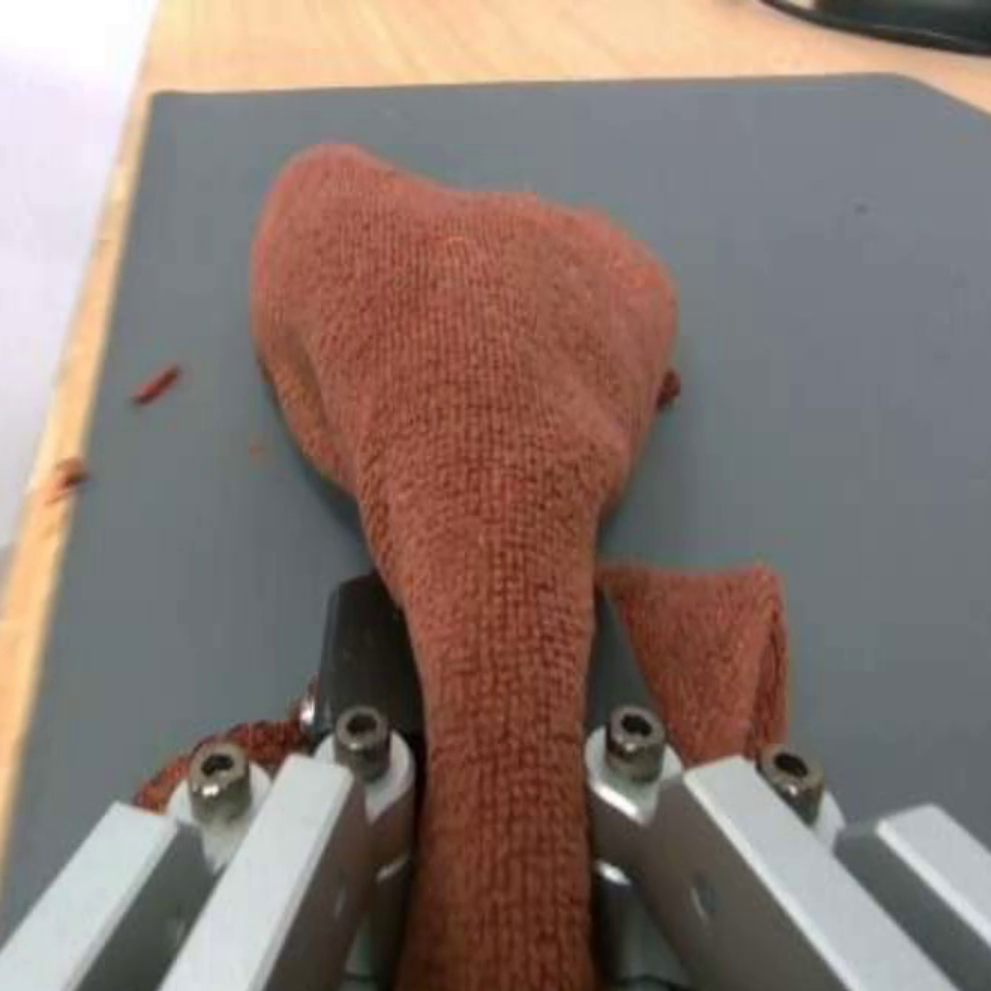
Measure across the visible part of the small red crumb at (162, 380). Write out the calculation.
Real size ~ 1.4 cm
Opposite edges: (134, 402), (178, 369)
Size in the image = sqrt((178 - 134)**2 + (402 - 369)**2) = 55 px
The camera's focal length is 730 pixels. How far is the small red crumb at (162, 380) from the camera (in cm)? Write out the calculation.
Depth = focal length * real size / size in the image = 730 * 1.4 / 55 = 18.6 cm
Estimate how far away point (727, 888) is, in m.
0.071
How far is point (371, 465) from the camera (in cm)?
12.0
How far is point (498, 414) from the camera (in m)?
0.115
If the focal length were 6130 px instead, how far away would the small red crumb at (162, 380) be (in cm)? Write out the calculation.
Depth = focal length * real size / size in the image = 6130 * 1.4 / 55 = 156.0 cm
